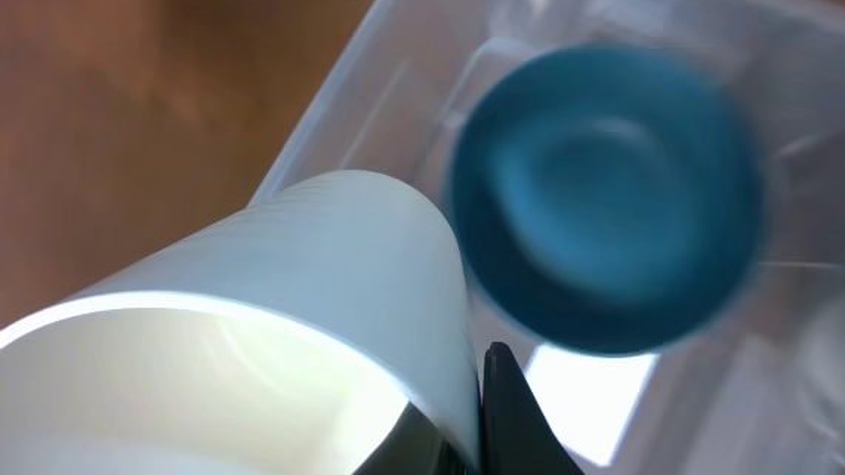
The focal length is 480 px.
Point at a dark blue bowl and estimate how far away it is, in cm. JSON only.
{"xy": [607, 179], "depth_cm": 31.6}
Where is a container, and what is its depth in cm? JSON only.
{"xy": [833, 76], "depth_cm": 24.4}
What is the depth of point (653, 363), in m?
0.322
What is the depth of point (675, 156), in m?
0.294
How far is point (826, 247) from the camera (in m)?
0.328
